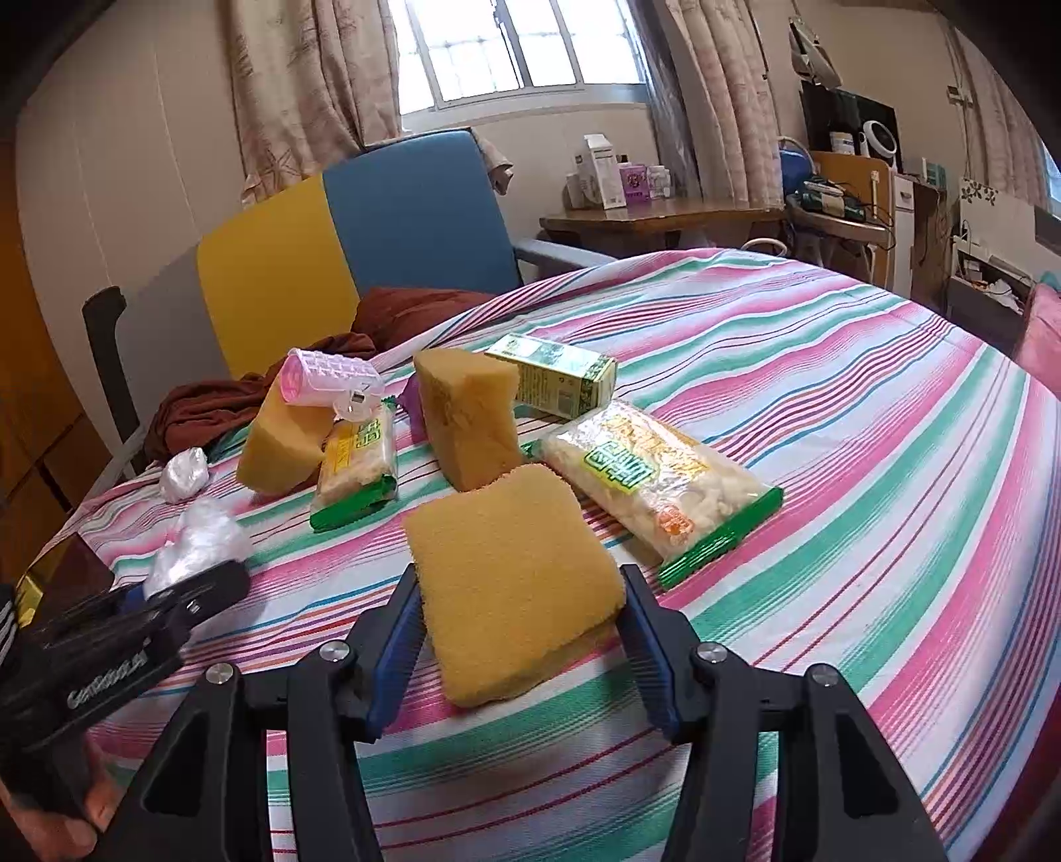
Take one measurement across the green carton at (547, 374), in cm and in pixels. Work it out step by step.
Physical size ≈ 4.1 cm
Endpoints: (540, 411), (555, 342)
Size in pixels = √((555 - 540)² + (411 - 342)²) = 71 px
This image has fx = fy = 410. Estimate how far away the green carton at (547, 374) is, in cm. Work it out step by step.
Distance = focal length · physical size / size in pixels = 410 · 4.1 / 71 = 23.7 cm
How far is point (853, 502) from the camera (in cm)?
12.9
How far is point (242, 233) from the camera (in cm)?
69.0
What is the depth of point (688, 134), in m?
0.961
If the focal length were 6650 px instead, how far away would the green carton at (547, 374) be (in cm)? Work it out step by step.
Distance = focal length · physical size / size in pixels = 6650 · 4.1 / 71 = 384.0 cm
